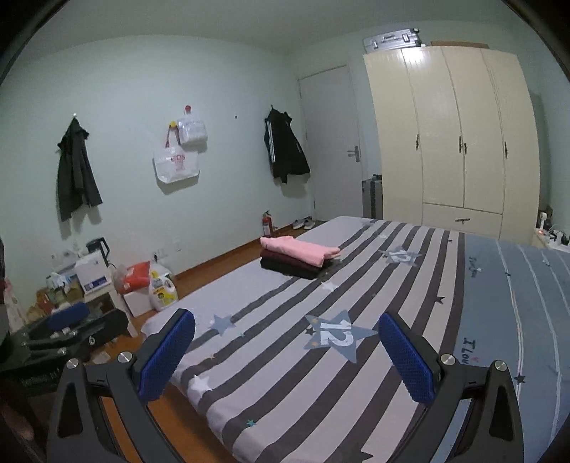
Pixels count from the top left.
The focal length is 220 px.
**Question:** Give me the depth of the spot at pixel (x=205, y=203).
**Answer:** Approximately 2.028 m.

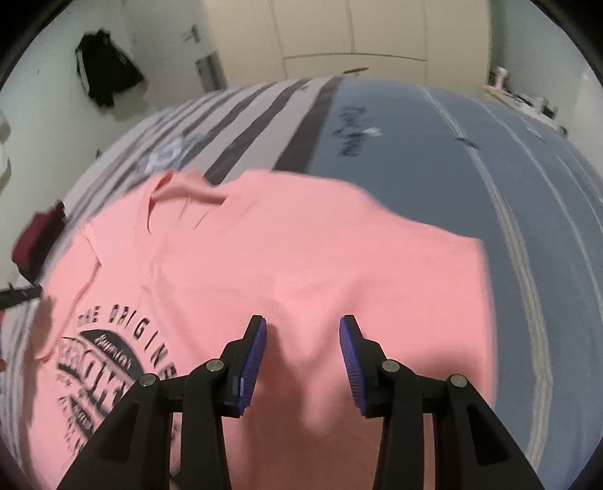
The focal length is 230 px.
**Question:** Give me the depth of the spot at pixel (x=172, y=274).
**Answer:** Approximately 0.178 m.

